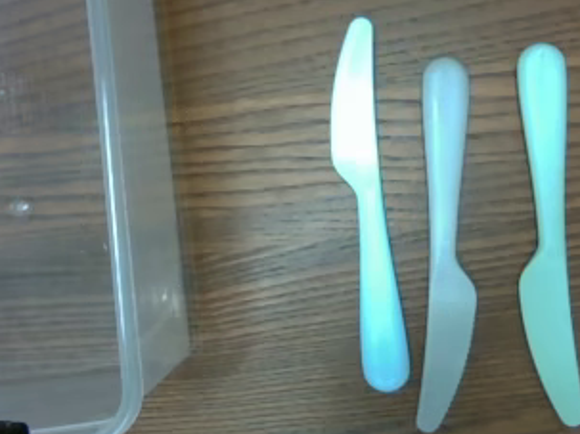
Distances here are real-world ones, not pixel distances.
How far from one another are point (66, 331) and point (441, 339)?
0.186 meters

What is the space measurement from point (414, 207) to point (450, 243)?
24 millimetres

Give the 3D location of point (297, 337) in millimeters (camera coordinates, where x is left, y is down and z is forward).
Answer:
(-4, 58, 299)

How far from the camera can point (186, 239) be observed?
310 mm

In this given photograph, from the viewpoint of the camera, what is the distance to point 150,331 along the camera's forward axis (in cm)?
24.1

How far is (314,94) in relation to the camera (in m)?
0.303

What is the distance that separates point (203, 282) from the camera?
0.307 metres

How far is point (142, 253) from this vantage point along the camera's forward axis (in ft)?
0.795

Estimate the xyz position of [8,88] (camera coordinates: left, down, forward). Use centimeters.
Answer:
(14.4, -6.6, 32.7)

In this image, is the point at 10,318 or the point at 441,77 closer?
the point at 441,77

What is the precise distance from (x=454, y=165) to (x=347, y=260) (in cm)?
6.8

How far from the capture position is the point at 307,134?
0.302 m

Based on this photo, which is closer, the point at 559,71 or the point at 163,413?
the point at 559,71

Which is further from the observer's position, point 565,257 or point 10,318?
point 10,318

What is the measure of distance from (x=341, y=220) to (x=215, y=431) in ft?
0.394

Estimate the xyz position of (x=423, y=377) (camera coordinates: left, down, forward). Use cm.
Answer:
(-6.3, 7.6, 28.8)

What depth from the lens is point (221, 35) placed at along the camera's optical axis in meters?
0.311

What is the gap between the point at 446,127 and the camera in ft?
0.954

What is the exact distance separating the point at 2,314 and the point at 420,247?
214mm

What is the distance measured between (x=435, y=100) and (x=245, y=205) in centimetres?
10.4

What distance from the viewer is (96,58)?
0.219 meters
